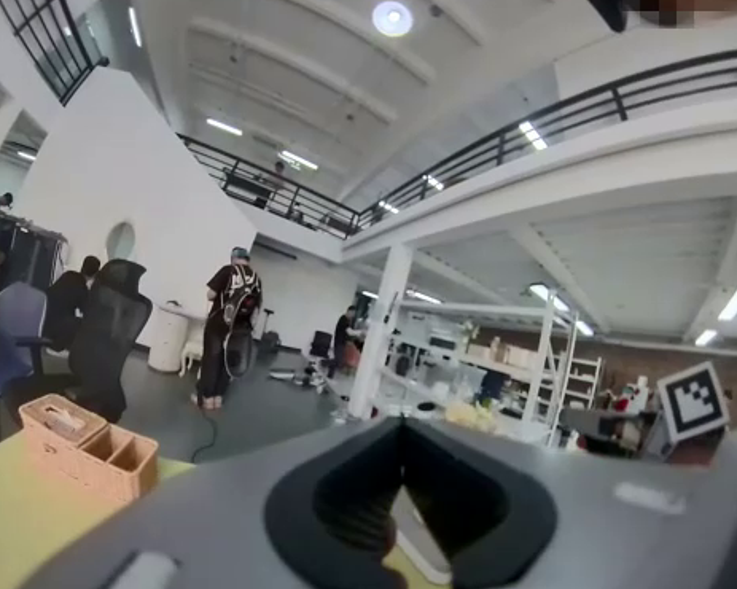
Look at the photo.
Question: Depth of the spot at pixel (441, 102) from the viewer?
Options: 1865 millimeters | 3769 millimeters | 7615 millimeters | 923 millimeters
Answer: 3769 millimeters

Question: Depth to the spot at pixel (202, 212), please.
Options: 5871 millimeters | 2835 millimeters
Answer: 2835 millimeters

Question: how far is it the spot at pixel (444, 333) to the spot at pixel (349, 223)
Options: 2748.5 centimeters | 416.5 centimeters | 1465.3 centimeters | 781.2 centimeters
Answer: 416.5 centimeters

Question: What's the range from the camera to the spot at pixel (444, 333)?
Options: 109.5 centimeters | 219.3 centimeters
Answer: 219.3 centimeters

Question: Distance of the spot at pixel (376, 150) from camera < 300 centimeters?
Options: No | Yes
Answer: No

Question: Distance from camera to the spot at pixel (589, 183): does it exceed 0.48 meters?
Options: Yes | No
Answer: Yes

